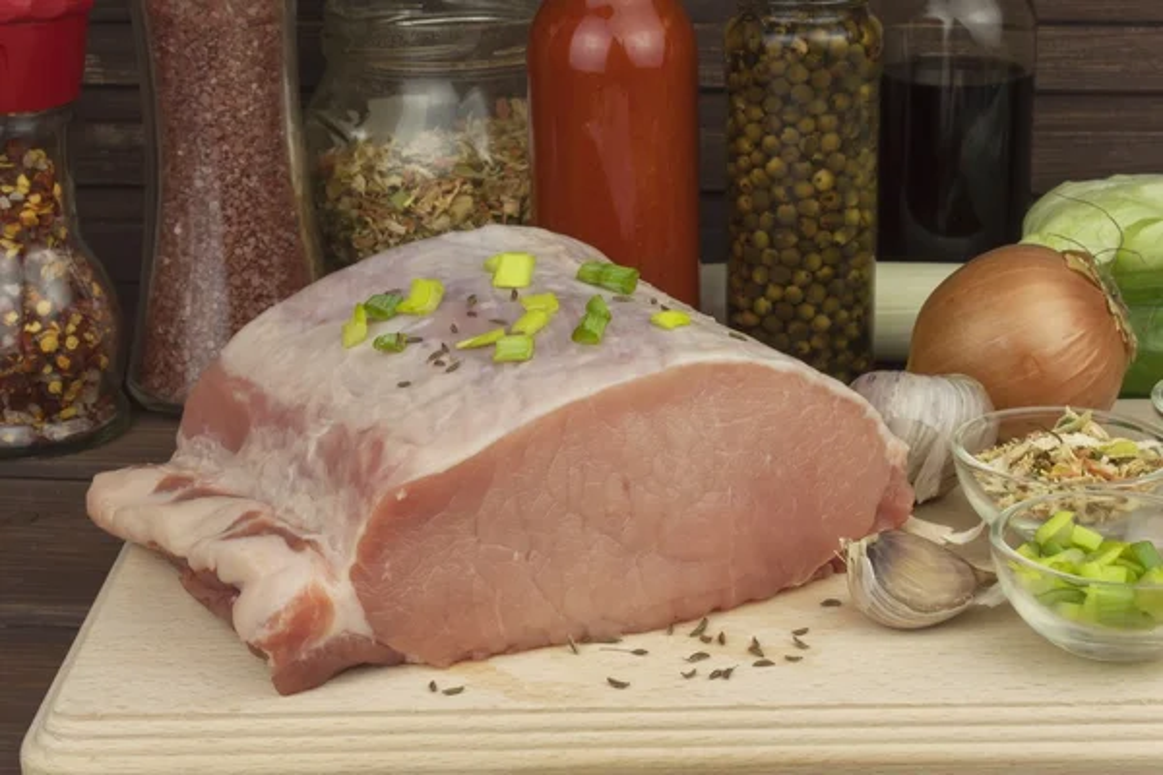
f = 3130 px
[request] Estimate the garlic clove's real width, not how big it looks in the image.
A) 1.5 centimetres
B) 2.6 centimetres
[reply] B
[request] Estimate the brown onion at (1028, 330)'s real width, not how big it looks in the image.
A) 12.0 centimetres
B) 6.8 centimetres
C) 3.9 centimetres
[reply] B
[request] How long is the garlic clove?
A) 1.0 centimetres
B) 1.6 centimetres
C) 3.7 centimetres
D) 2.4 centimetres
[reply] C
